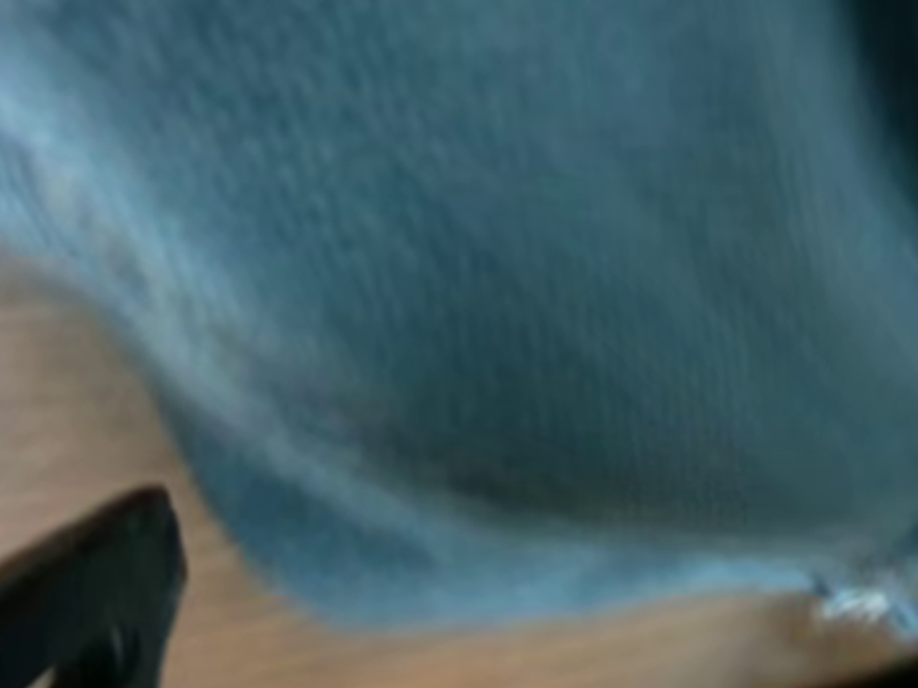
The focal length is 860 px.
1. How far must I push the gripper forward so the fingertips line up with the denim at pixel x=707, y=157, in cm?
Still 2.5cm.
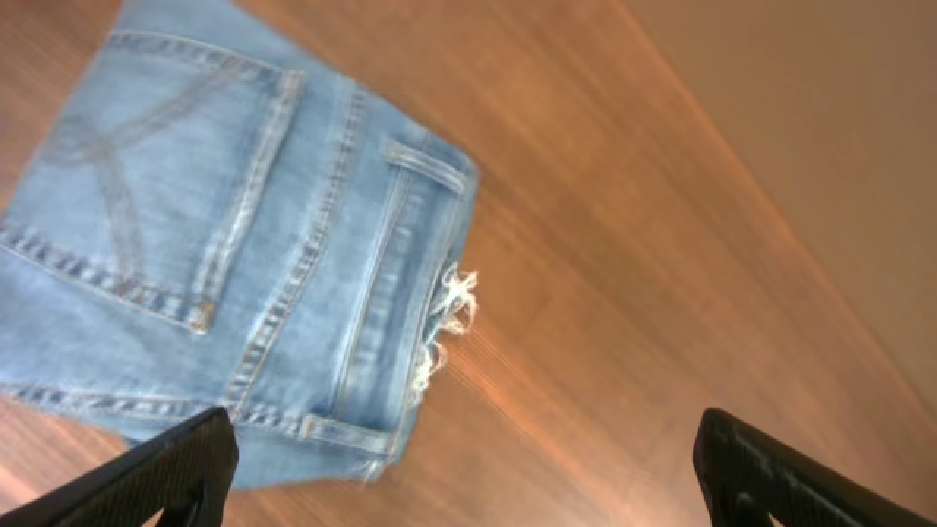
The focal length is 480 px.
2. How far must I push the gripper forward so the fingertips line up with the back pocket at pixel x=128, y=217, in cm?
Still 14.7cm.
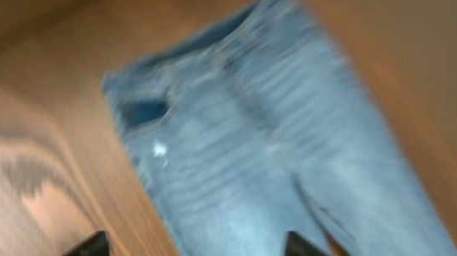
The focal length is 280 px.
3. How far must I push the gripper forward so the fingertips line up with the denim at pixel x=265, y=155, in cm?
Still 34.9cm.
